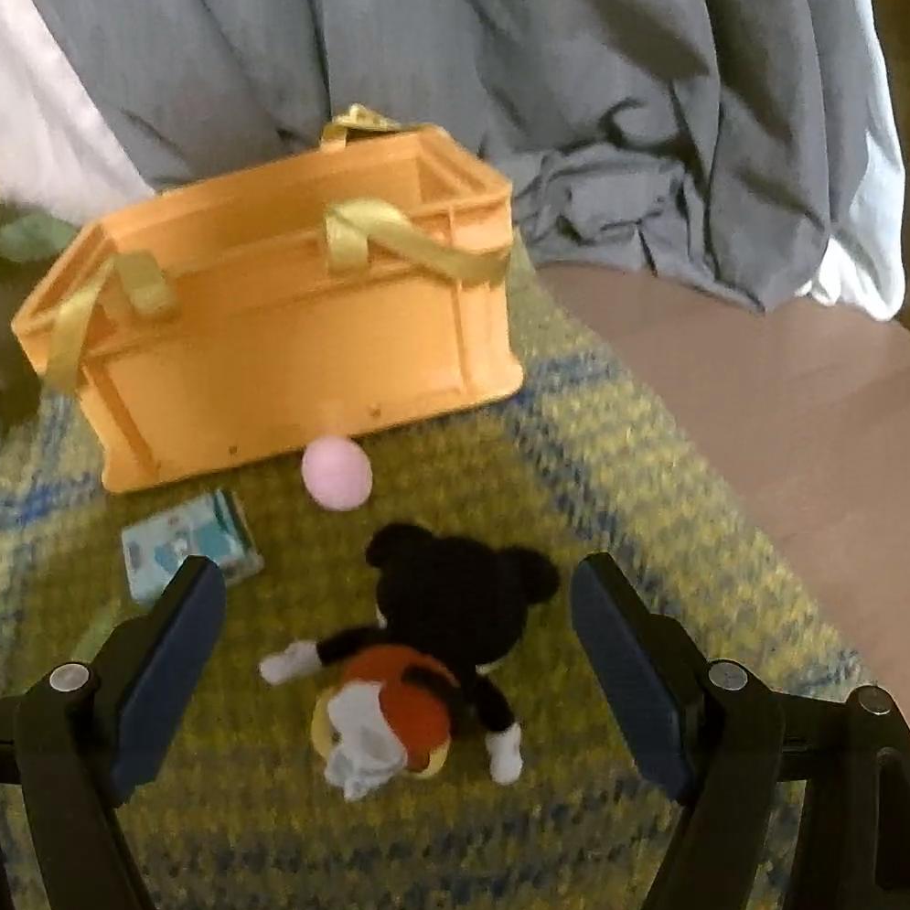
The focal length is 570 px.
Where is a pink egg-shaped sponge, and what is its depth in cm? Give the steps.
Pixel: (334, 466)
Endpoints: (337, 436), (337, 510)
Size in the image = 510 - 436 = 74 px
Actual size: about 4.1 cm
Depth = focal length * actual size / size in the image = 570 * 4.1 / 74 = 31.6 cm
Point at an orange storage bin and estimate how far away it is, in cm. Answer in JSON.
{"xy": [222, 338], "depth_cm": 30.1}
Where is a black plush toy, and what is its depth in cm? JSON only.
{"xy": [456, 599], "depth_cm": 20.7}
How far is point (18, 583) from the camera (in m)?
0.298
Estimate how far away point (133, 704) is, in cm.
6.5
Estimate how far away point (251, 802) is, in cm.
19.1
